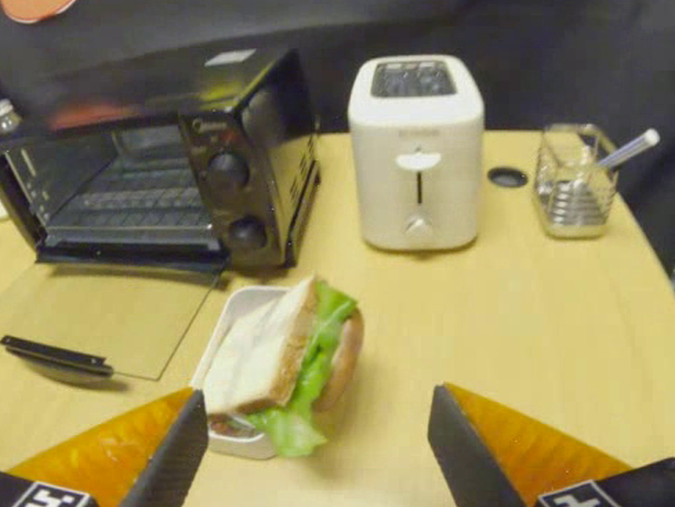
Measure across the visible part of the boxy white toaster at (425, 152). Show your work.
True size ≈ 11.4 cm
Opposite edges: (354, 152), (481, 152)
Size in the image = 481 − 354 = 127 px
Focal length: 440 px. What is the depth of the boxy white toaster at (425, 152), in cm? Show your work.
Distance = focal length × true size ÷ size in the image = 440 × 11.4 ÷ 127 = 39.5 cm
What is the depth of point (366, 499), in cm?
22.9
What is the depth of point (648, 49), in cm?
53.5
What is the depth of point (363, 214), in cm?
43.2
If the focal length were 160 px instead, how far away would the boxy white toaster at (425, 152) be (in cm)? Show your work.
Distance = focal length × true size ÷ size in the image = 160 × 11.4 ÷ 127 = 14.4 cm
